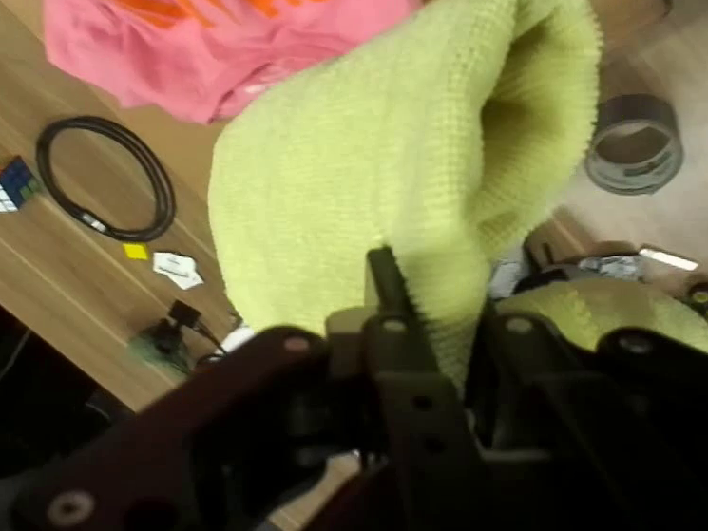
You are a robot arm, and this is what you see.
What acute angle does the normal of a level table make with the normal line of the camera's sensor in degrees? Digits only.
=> 45
